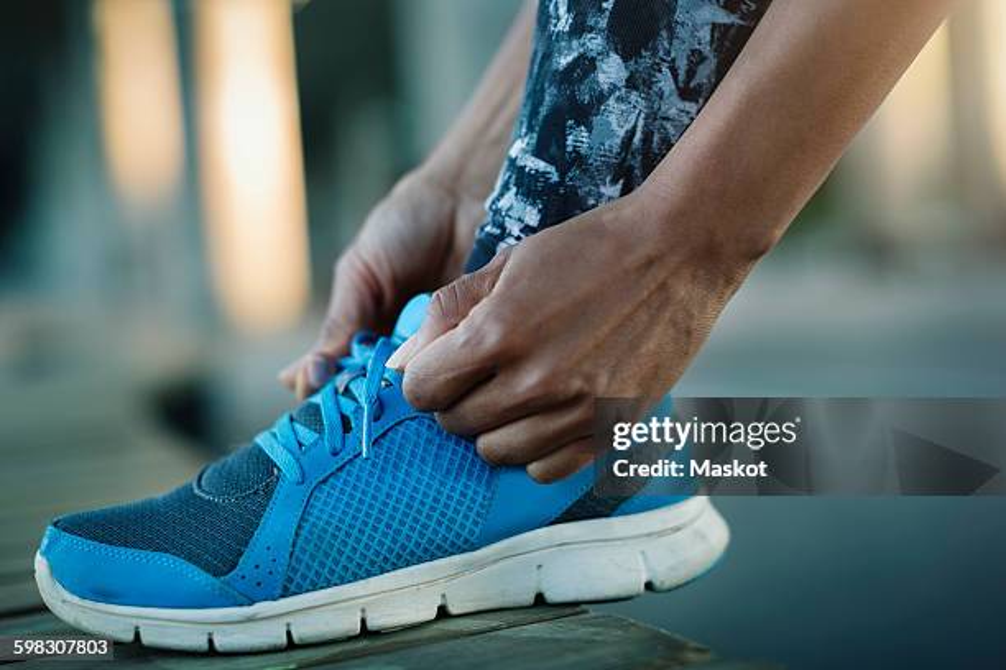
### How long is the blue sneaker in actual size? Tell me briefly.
10.4 in or so.

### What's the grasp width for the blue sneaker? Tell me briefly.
Around 4.4 in across.

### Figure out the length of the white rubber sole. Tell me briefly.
Probably 10.3 in.

